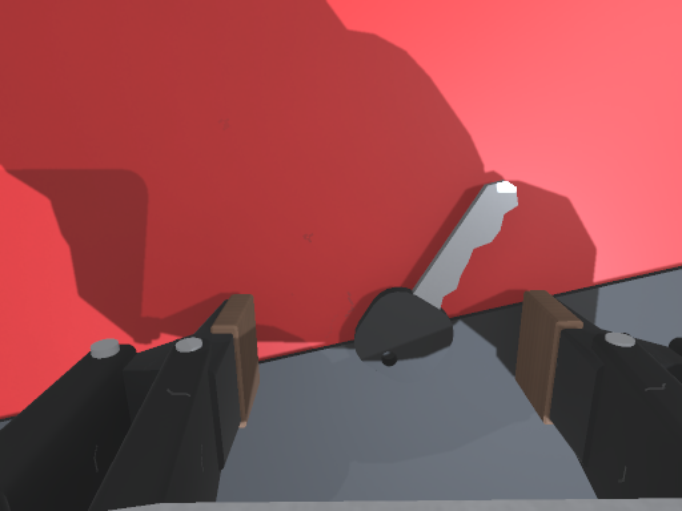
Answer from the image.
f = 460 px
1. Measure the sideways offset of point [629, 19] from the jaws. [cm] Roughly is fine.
Around 5 centimeters right.
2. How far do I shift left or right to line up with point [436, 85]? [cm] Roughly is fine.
Roughly 1 centimeter right for point [436, 85].
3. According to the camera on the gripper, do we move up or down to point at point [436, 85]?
Direction: up.
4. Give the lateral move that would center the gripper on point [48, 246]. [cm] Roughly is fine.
Should be 8 centimeters left.
